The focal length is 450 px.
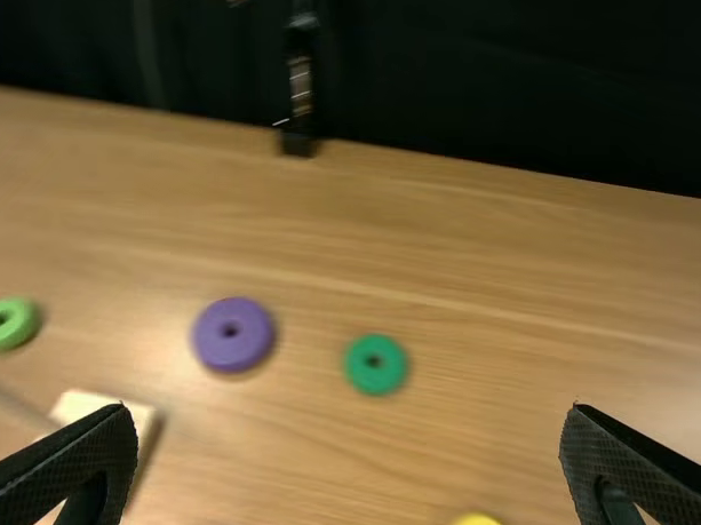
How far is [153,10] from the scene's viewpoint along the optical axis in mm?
659

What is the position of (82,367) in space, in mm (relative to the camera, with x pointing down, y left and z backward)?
(100, 254, -415)

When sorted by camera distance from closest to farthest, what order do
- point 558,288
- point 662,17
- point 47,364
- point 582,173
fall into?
point 47,364
point 558,288
point 662,17
point 582,173

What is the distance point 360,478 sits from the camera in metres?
0.367

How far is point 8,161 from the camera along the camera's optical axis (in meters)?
0.574

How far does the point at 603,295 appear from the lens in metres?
0.480

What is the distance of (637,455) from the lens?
0.227 feet

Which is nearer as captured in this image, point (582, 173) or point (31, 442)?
point (31, 442)

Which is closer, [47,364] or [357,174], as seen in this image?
[47,364]

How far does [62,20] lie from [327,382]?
693 mm

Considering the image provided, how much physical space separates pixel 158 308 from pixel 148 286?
3.1 centimetres

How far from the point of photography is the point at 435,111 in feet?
2.245

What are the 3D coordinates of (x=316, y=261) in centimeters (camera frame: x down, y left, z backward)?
(-0.1, 3.8, -49.5)

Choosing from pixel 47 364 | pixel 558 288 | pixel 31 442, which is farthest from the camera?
pixel 558 288

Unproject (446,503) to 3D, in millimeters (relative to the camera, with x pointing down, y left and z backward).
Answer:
(196, -78, -357)

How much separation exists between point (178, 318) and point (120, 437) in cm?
38.1

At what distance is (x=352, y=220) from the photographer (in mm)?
532

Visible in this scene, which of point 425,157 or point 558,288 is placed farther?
point 425,157

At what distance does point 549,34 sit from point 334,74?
0.992 ft

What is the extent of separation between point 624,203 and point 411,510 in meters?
0.458

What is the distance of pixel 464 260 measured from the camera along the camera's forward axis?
1.649 feet

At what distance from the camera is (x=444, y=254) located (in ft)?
1.660

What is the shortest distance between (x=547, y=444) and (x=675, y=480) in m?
0.373
